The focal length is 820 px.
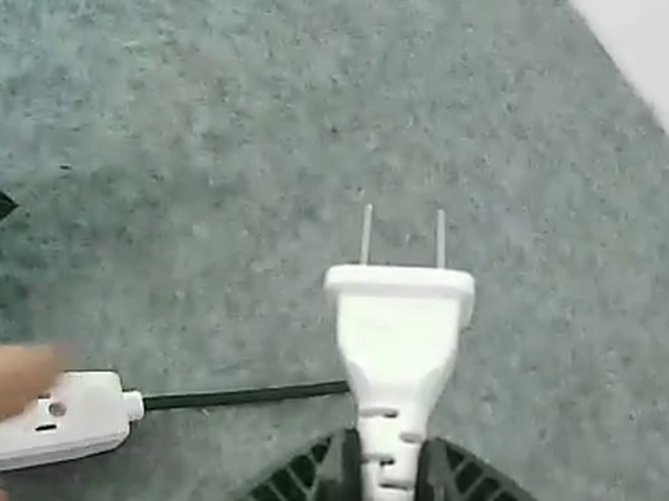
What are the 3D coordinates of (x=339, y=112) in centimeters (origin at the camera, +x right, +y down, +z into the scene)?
(0.3, -7.2, 44.2)

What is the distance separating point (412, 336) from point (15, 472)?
0.23 m

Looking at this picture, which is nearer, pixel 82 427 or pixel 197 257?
pixel 82 427

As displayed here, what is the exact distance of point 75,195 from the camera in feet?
1.22

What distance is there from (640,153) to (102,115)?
0.32 m

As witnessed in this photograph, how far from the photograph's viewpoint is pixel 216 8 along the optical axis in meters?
0.45

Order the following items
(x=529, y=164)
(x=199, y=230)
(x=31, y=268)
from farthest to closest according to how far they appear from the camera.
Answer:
(x=529, y=164) > (x=199, y=230) > (x=31, y=268)

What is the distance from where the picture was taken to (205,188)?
0.39 meters

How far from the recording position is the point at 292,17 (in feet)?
1.51

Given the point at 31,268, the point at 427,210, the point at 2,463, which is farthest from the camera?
the point at 427,210

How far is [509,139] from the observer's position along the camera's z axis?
47.7cm

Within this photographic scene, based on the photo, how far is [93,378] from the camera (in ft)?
1.06

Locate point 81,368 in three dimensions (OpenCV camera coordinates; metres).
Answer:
(-0.099, 0.047, 0.340)

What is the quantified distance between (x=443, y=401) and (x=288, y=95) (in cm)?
17.5

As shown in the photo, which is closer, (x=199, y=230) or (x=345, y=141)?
(x=199, y=230)

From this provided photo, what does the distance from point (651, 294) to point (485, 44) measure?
0.18 m

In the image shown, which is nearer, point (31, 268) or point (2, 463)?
point (2, 463)

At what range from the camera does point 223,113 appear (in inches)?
16.41

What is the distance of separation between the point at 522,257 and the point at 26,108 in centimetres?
24.8

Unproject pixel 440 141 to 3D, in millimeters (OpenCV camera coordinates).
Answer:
(58, -61, 457)

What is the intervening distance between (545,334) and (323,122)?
0.16 meters

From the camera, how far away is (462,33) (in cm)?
50.2

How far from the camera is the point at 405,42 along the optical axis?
0.48 m
